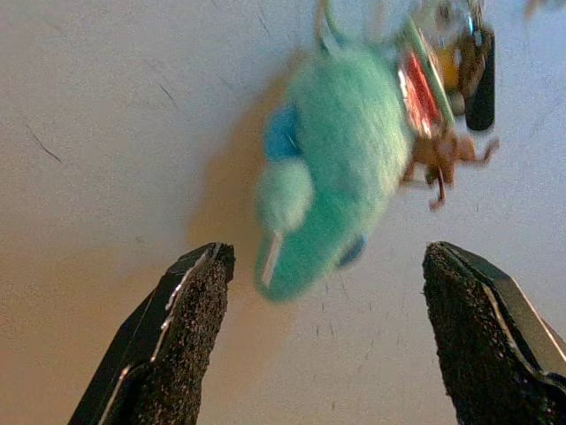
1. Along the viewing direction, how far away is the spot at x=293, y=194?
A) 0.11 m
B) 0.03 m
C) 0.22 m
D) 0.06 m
A
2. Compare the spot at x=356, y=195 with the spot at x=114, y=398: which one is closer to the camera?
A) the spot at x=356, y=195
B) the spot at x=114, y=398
B
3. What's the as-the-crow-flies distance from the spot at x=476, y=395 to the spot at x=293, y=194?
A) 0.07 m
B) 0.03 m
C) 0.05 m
A
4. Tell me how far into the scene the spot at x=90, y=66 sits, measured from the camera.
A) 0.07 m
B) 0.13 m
B
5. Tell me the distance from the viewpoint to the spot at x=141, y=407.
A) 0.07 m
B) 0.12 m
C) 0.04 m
A
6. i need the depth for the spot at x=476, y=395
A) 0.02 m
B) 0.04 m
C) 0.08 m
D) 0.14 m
C
